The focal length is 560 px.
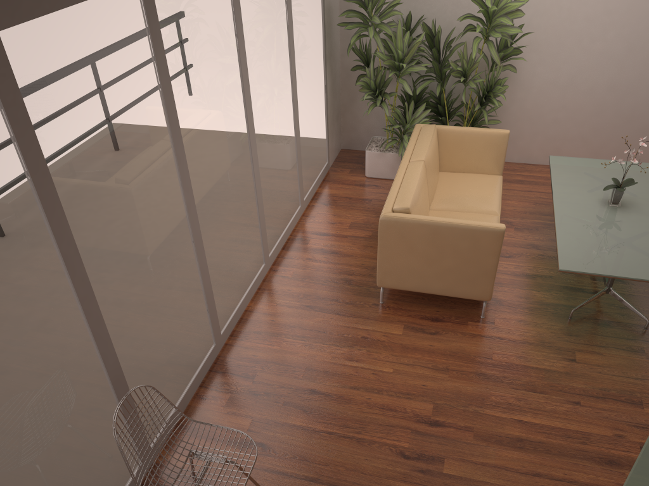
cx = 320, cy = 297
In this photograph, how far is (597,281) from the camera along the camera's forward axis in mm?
4564

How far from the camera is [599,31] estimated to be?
5361mm

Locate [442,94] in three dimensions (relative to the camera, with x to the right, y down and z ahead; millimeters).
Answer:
(1244, -2073, 5713)

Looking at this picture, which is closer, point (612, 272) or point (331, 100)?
point (612, 272)

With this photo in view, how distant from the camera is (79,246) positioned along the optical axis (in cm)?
243

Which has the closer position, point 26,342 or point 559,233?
point 26,342

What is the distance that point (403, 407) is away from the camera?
3.61 meters

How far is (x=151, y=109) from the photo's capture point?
9.22ft

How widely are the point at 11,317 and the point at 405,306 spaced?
294 cm

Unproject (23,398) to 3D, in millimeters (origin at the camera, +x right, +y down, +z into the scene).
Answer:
(-1186, 406, 2231)

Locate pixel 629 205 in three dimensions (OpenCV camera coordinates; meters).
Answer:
(2.44, -0.72, 4.41)

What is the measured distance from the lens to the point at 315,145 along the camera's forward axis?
224 inches

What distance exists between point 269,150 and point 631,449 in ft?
10.7

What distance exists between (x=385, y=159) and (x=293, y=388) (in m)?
3.19

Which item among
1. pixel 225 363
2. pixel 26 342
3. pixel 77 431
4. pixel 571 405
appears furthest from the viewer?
pixel 225 363

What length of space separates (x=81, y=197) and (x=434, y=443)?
2372 mm

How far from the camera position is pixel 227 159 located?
3.75 metres

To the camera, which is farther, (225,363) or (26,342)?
(225,363)

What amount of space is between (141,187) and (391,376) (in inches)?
80.3

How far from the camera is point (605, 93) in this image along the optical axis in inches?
223

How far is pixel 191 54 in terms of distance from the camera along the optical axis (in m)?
3.10

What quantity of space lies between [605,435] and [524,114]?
387 centimetres

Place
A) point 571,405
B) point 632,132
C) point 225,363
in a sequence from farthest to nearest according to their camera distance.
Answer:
point 632,132 → point 225,363 → point 571,405
